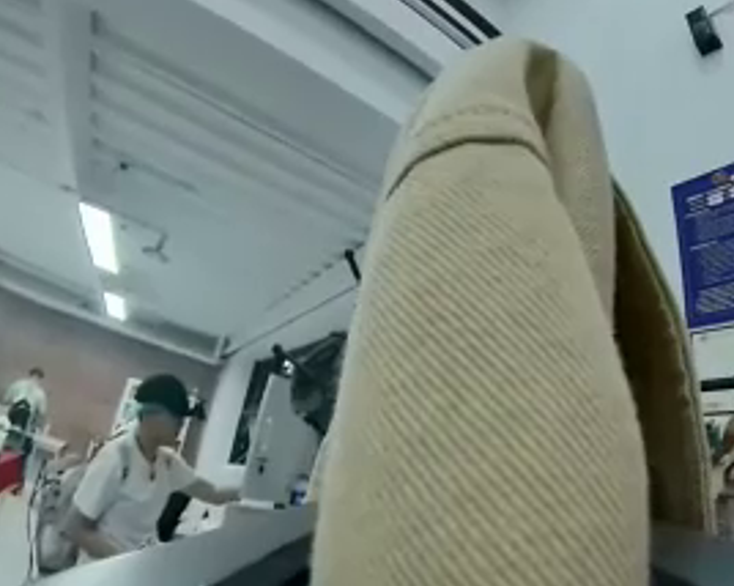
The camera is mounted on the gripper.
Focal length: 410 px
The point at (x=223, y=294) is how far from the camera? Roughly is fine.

The point at (x=223, y=294) lies at roughly 4.3m from the camera.

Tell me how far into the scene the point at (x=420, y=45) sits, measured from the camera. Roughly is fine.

The scene depth at the point at (x=420, y=45) is 1.3m.

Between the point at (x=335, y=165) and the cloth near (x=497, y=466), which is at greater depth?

Between the point at (x=335, y=165) and the cloth near (x=497, y=466), the one lying at greater depth is the point at (x=335, y=165).

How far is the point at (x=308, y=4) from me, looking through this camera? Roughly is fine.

The camera is separated from the point at (x=308, y=4) by 1.2m.

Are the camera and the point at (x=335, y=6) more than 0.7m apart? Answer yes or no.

yes

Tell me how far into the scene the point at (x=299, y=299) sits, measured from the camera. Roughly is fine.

The point at (x=299, y=299) appears at a camera distance of 3.7m.

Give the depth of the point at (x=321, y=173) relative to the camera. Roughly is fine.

The distance from the camera to the point at (x=321, y=173) is 2.1m.

